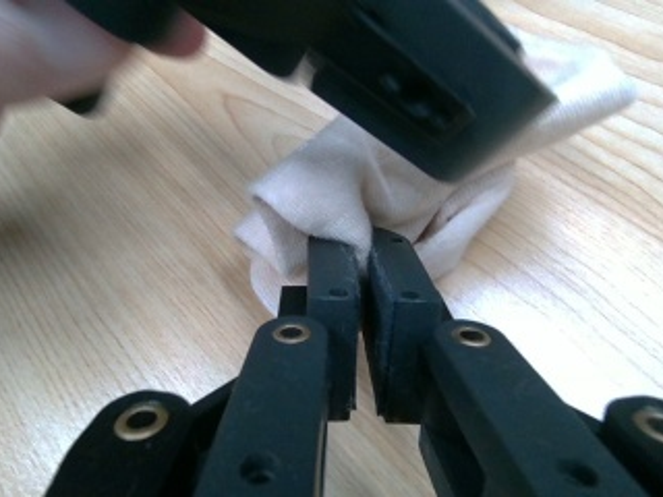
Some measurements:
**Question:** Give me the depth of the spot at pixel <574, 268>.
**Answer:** Approximately 12.0 cm

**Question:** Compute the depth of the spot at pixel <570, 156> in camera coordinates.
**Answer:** Approximately 13.9 cm

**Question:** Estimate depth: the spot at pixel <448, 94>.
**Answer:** Approximately 6.9 cm

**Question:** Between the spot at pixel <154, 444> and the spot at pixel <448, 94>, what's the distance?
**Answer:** Approximately 6.2 cm

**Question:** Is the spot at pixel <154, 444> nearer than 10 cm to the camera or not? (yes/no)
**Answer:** Yes

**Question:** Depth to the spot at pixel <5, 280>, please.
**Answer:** Approximately 13.5 cm

